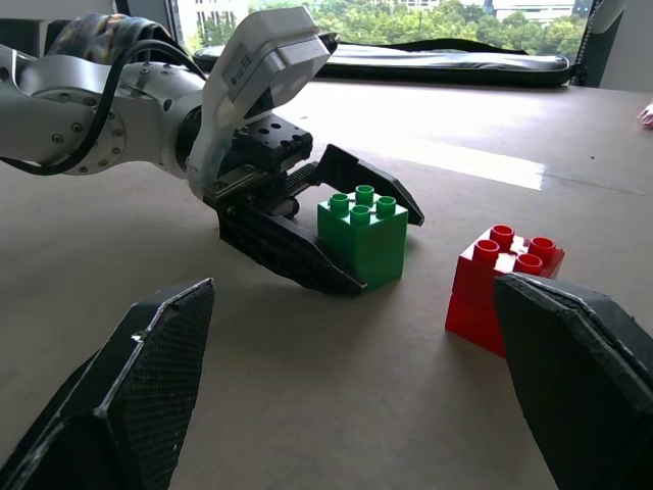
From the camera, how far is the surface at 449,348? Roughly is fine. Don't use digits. one hundred seventy-one millimetres
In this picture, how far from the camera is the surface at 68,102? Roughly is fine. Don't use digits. two hundred twenty-two millimetres
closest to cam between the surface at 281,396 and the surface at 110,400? the surface at 110,400
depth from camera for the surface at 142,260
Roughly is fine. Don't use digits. two hundred twenty-eight millimetres
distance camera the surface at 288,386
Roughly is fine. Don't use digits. one hundred fifty-five millimetres
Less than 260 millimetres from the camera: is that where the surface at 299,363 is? yes
